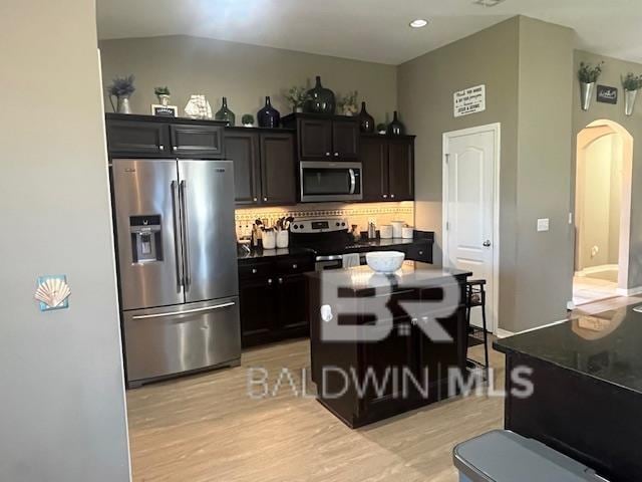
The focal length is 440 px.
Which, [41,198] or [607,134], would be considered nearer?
[41,198]

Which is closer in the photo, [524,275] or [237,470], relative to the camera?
[237,470]

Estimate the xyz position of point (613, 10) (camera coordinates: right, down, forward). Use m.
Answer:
(2.75, -2.16, 4.16)

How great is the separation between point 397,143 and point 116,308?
422 centimetres

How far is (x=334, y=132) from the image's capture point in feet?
16.3

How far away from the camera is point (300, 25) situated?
14.1 ft

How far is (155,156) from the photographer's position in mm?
3746

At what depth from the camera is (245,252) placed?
4.52 metres

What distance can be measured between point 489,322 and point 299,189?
8.18ft

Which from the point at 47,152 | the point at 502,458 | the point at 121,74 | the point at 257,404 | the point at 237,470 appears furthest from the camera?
the point at 121,74

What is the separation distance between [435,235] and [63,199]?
431cm

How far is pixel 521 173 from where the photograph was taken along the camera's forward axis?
4.31 m

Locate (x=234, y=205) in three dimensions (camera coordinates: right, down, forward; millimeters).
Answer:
(-767, -315, 3912)

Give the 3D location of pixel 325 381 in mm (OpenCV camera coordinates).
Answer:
(33, 1009, 3189)

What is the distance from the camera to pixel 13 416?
6.17 ft

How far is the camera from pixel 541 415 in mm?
1610

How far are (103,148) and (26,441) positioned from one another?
4.31ft

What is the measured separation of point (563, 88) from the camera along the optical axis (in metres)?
4.54

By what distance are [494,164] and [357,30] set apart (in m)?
1.93

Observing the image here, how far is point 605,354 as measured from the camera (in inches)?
60.4

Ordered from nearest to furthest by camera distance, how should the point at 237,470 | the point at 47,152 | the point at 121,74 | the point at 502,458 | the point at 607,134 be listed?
1. the point at 502,458
2. the point at 47,152
3. the point at 237,470
4. the point at 121,74
5. the point at 607,134

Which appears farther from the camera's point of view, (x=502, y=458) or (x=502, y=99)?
(x=502, y=99)

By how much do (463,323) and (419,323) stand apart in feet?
1.44
